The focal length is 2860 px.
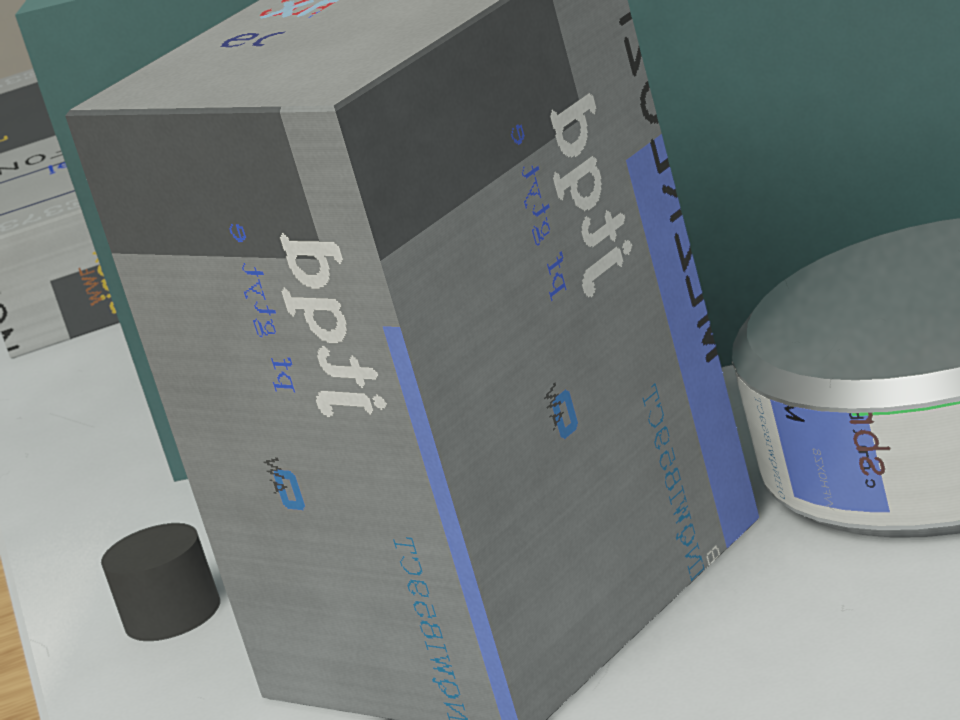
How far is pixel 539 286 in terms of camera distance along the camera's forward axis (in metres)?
0.527

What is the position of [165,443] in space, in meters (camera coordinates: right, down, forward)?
(-0.075, 0.020, 0.682)

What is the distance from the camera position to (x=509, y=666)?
525 mm

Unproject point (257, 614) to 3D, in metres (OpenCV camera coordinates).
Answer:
(-0.044, 0.050, 0.561)

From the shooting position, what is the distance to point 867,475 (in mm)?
556

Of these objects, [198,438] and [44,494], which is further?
[44,494]

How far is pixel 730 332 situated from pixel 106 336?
21.0cm

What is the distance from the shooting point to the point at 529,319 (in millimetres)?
526

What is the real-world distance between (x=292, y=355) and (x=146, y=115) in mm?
51

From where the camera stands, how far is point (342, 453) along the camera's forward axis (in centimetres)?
52.3

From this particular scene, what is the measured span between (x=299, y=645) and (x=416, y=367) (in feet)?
0.267

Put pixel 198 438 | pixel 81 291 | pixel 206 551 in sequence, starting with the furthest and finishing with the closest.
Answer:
pixel 81 291
pixel 206 551
pixel 198 438

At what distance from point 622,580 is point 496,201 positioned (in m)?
0.083

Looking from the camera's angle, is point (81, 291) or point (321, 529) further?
point (81, 291)

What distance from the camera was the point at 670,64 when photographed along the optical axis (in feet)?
2.080

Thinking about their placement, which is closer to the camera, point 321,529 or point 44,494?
point 321,529

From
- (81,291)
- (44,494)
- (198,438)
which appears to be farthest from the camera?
(81,291)

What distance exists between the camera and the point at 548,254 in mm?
529

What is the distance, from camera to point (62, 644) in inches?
24.45

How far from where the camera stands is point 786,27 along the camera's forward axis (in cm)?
62.9

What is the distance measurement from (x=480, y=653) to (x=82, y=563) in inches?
6.32

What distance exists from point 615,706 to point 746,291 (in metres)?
0.149

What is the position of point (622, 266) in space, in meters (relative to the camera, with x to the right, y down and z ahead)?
(0.027, -0.018, 0.547)
